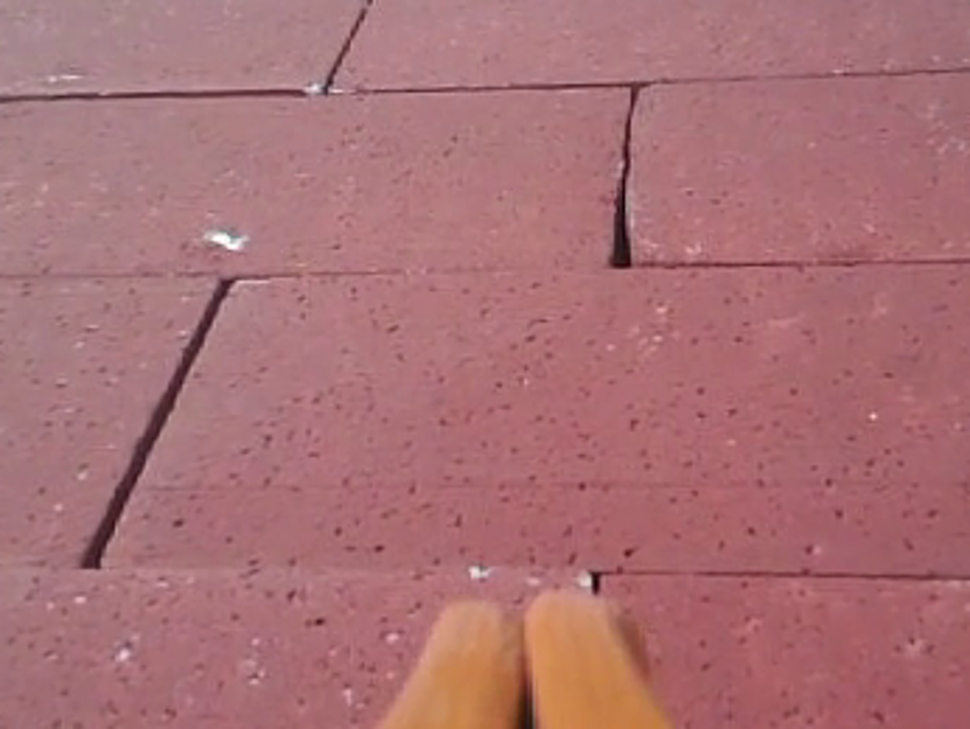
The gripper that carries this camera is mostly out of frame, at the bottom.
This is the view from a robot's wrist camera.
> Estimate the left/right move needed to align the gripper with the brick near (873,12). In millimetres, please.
right by 130 mm
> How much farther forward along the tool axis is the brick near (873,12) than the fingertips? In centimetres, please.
approx. 42.1 cm
